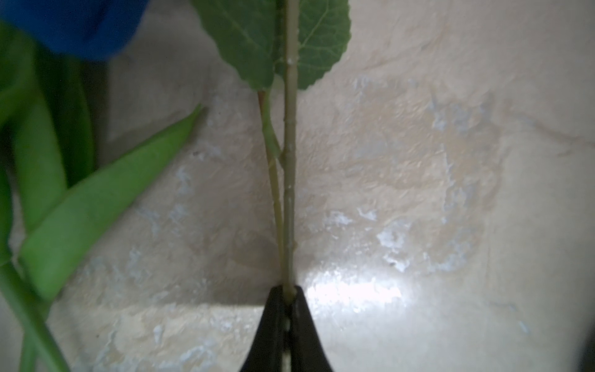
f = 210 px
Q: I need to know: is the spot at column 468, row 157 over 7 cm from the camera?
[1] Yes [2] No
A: [1] Yes
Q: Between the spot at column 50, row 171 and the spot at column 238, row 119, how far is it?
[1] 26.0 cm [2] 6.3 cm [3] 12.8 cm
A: [2] 6.3 cm
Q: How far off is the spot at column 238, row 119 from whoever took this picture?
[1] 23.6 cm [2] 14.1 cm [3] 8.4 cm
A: [3] 8.4 cm
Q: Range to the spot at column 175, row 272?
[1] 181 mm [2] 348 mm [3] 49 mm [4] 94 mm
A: [4] 94 mm
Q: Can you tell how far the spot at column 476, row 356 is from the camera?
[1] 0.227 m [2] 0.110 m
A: [2] 0.110 m
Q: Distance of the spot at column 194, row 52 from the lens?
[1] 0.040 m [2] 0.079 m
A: [2] 0.079 m
